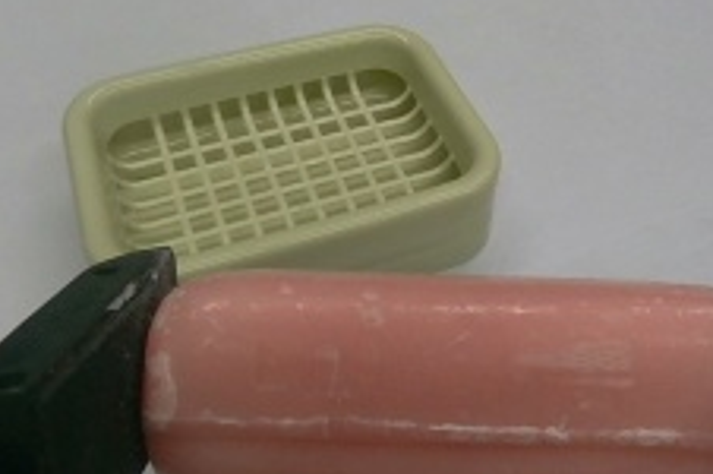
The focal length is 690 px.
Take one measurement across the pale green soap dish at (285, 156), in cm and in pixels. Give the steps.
Actual span ≈ 12.6 cm
Edges: (67, 152), (496, 147)
Span in pixels = √((496 - 67)² + (152 - 147)²) = 429 px
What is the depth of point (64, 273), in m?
0.21
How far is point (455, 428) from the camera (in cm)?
7.5
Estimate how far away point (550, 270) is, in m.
0.22
